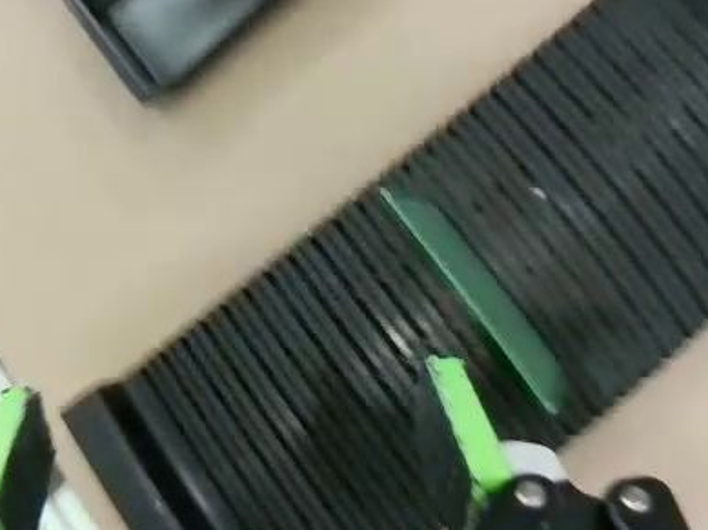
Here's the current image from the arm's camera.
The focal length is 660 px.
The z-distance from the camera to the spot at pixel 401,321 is 34 centimetres.
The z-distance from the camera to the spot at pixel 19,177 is 42 centimetres.
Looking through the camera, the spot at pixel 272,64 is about 39 centimetres away.
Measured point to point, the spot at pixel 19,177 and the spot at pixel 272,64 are 20 centimetres apart.
